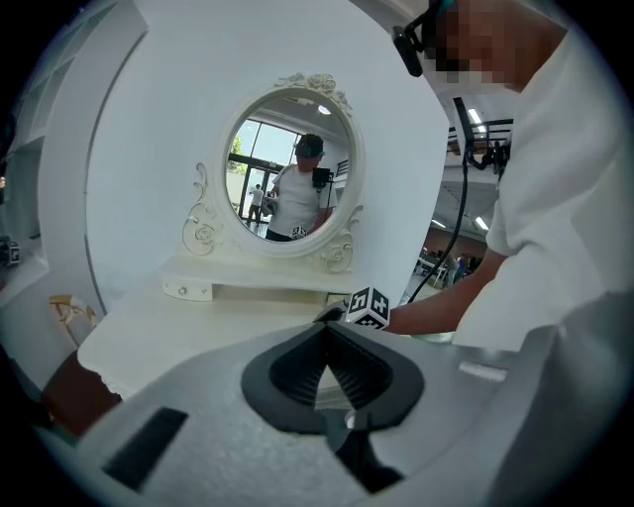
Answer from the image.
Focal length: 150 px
- line length the matching small drawer at 188,290 to point 392,321: 56 cm
- distance between point 241,143 and point 199,283: 48 cm
- point 237,168 vs point 392,321 farther: point 237,168
- point 389,267 → point 237,168 length: 88 cm
